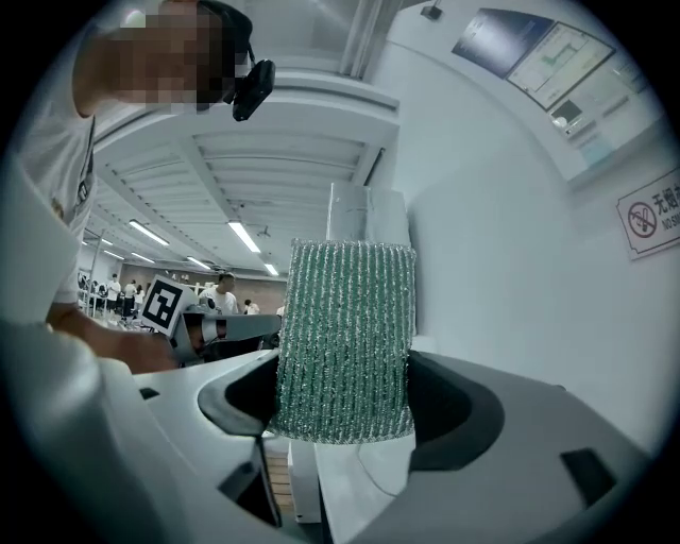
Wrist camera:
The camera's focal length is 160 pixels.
the depth at the spot at pixel (x=271, y=130)?
=> 44.1 inches
How far is the spot at pixel (x=258, y=359) from me, looking through this camera?
=> 3.2 inches
How far away from the viewer does the spot at pixel (x=296, y=231) sit?
=> 111.0 inches
How much more distant from the viewpoint is the spot at pixel (x=344, y=147) than the spot at pixel (x=359, y=334)?
=> 49.6 inches
Length of the straight line joining the spot at pixel (x=296, y=231) and the spot at pixel (x=271, y=130)?
=> 70.8 inches
quick q: the spot at pixel (x=400, y=284) under 2.3 inches from the cam?
=> no
